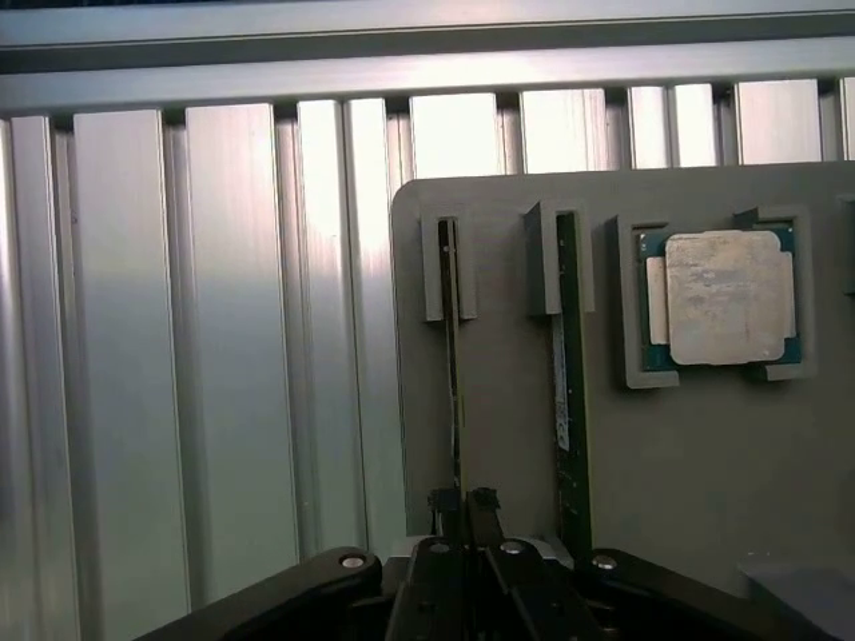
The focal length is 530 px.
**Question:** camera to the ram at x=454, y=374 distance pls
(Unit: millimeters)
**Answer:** Depth: 168 millimeters.

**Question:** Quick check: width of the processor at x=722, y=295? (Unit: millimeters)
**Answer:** About 49 millimeters.

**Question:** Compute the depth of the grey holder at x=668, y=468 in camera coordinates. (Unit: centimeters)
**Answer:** Its depth is about 18.1 centimeters.

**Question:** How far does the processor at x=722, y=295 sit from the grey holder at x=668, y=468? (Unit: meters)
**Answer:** Around 0.061 meters.

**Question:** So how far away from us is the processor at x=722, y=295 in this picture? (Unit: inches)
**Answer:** Maybe 6.6 inches.

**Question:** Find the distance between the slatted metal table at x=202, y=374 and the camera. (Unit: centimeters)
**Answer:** 18.6 centimeters or so.

